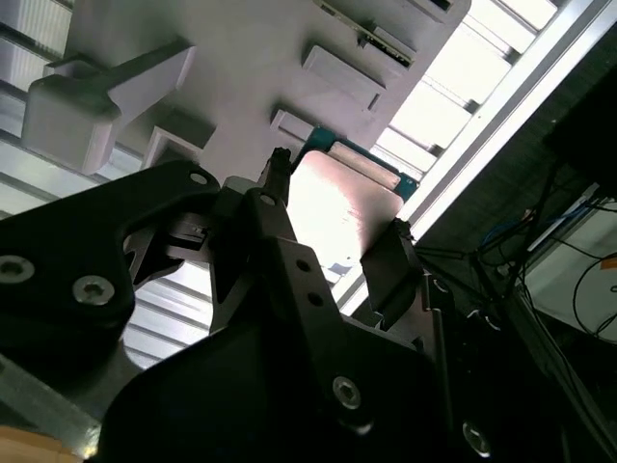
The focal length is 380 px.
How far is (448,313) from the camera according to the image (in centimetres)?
10.3

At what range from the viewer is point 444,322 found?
0.096 metres

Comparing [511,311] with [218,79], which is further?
[511,311]

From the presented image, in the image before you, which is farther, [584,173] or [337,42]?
[584,173]

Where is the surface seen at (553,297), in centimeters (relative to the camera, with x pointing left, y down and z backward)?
(-85.9, 23.7, -131.8)

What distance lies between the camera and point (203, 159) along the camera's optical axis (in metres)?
0.298

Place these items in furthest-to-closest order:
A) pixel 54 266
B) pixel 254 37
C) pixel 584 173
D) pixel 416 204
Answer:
pixel 584 173 > pixel 416 204 > pixel 254 37 > pixel 54 266

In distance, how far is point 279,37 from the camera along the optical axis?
9.80 inches

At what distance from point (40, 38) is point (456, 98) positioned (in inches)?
11.49

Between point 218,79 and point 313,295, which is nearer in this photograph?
point 313,295

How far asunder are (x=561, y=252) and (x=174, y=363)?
4.637 ft

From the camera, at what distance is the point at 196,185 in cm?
10.2

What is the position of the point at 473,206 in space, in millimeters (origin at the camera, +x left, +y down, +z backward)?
(-560, -76, -1278)

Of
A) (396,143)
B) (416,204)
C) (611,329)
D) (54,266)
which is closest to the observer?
(54,266)

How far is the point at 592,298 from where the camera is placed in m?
1.320

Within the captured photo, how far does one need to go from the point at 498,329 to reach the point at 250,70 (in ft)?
0.741

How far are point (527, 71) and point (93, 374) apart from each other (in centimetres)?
30.7

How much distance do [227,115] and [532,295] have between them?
1.367 m

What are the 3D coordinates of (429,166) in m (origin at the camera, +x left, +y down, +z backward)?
(-0.098, -0.050, -0.305)

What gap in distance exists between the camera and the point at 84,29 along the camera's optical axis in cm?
24.9

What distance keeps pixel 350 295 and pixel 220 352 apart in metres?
0.322

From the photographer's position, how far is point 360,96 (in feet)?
0.847

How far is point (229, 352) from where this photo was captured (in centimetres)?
6.9
